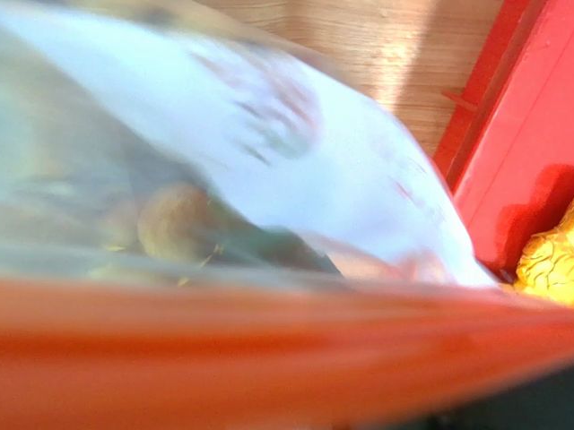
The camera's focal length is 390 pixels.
Does the point at (345,203) fall at a range of less than 100 mm from the camera? Reply YES or NO. Answer: NO
Checking: how far is the point at (546,182) from my camera right now (mm)? Answer: 233 mm
How much distance lies between the point at (345,203) and the point at (454,182), point to point (mm)? Answer: 70 mm
Calculate the distance from the point at (156,162) to the point at (546,182). Give it in mm. Answer: 227 mm
depth from camera for the point at (454,182)
Give it in mm. Answer: 161 mm
How much distance separates the camera from the point at (466,47) (mm)? Answer: 204 mm
the depth at the point at (22,299) (mm)? Answer: 175 mm
dist the point at (466,47) to the point at (22,299) (mm)? Answer: 254 mm
